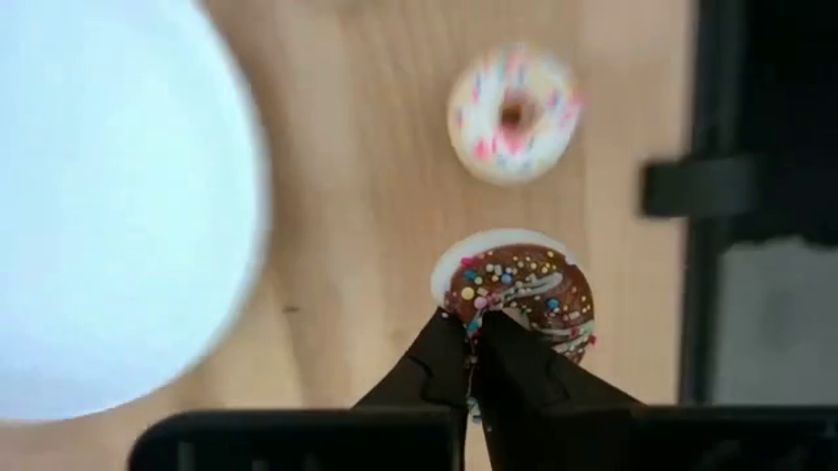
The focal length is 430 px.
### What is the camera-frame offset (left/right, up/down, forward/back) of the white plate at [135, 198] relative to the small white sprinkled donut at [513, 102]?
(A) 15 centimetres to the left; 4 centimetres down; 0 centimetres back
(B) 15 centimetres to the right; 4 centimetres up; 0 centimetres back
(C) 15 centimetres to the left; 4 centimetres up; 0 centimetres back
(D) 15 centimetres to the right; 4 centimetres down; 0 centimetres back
A

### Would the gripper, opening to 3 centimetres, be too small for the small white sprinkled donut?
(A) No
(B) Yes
B

